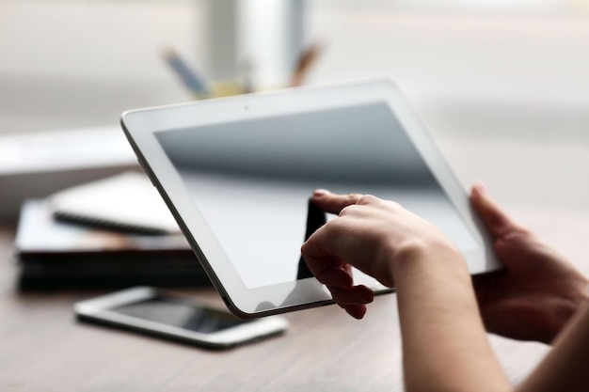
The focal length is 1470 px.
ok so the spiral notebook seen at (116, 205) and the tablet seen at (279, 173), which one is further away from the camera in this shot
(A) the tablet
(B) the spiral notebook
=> B
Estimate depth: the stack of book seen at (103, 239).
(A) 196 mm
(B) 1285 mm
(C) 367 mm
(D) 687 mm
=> B
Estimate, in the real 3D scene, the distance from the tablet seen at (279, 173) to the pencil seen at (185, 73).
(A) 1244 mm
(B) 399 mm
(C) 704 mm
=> B
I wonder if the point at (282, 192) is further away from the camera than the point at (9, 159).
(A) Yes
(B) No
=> B
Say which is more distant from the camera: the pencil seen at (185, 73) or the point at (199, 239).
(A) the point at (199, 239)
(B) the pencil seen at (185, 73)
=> B
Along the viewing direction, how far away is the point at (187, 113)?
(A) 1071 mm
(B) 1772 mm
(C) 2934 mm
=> A
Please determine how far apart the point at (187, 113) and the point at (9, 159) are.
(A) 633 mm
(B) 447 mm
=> B
